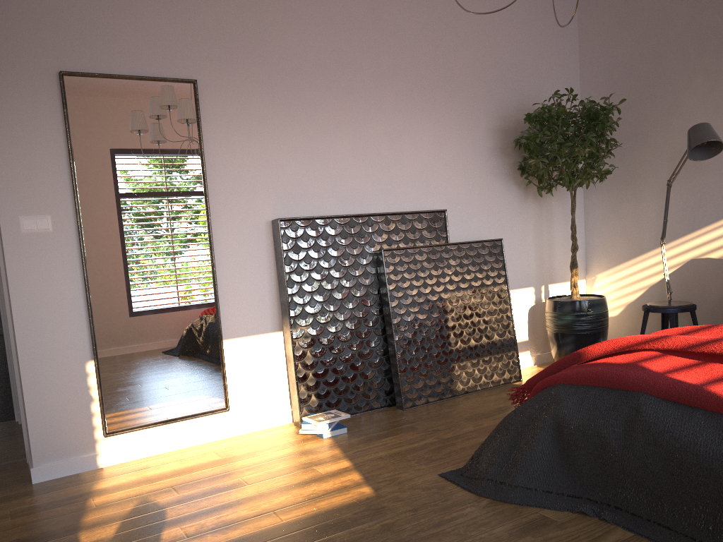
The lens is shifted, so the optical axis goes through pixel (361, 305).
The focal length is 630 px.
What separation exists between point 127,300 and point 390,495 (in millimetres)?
1710

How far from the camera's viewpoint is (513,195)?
468 centimetres

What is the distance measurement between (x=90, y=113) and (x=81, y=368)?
129 cm

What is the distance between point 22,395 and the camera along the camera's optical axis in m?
3.29

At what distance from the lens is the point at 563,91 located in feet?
16.0

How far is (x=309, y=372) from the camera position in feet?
12.3

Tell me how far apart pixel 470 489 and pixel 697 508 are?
0.89m

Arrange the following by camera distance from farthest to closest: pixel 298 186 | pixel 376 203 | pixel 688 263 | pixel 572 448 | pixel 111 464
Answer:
1. pixel 688 263
2. pixel 376 203
3. pixel 298 186
4. pixel 111 464
5. pixel 572 448

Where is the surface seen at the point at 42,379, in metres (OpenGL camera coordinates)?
(-1.59, -0.37, -3.12)

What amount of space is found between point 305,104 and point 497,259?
5.56 feet

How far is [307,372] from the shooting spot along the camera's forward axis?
12.2 ft

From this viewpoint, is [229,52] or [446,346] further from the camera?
[446,346]

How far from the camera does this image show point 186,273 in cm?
344

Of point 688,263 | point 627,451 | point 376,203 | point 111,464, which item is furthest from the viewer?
point 688,263

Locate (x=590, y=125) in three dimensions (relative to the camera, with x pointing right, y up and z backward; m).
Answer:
(1.55, 1.22, -4.24)

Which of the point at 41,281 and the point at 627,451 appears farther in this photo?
the point at 41,281

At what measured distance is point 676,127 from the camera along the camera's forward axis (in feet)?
14.3

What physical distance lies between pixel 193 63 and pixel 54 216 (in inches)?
43.8

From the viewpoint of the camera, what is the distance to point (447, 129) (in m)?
4.33

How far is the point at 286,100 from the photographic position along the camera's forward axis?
146 inches

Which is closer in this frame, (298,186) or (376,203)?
(298,186)

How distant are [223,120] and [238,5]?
2.15 ft

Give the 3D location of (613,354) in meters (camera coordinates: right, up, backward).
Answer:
(1.10, -0.21, -2.72)
